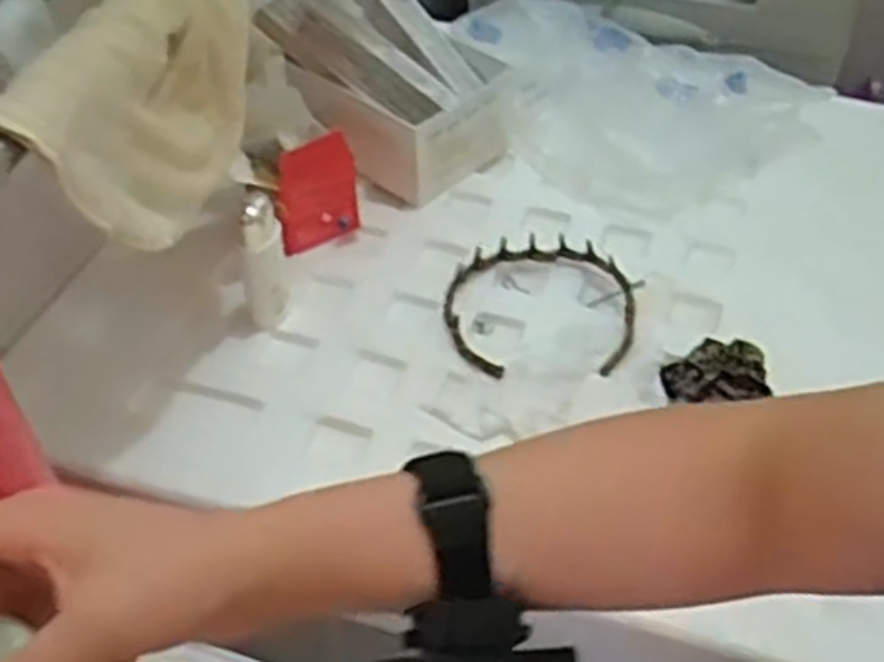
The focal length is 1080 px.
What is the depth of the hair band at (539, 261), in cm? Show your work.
Endpoints: (441, 310), (638, 310)
Actual size ≈ 15.0 cm
Apparent size = 638 - 441 = 197 px
Depth = focal length × actual size / apparent size = 1080 × 15.0 / 197 = 82.2 cm
